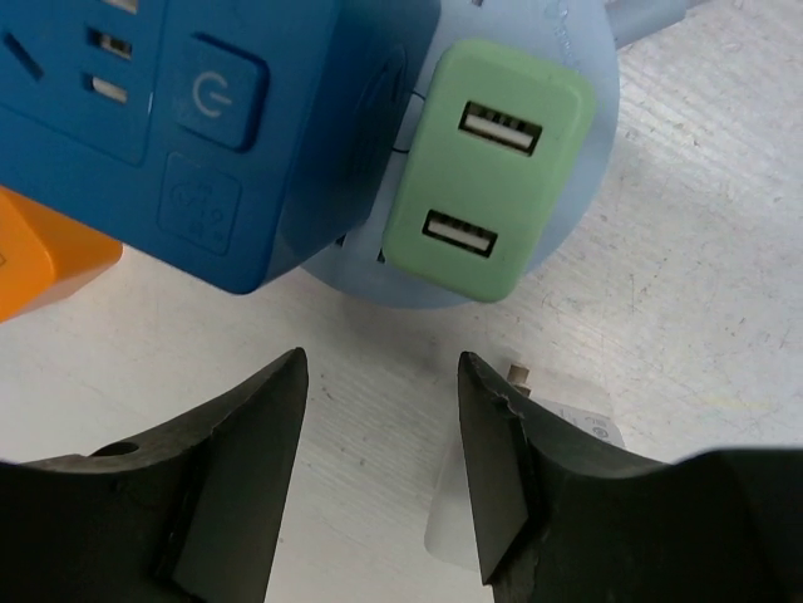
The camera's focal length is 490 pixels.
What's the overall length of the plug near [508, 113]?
3.9 cm

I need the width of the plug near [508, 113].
2.5 cm

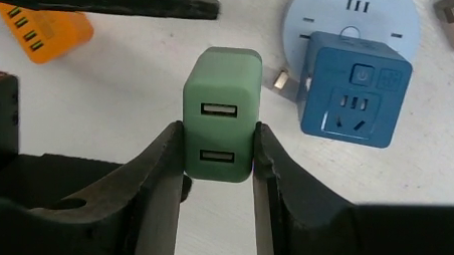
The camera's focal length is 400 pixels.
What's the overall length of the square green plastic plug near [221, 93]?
5.3 cm

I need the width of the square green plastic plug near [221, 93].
2.6 cm

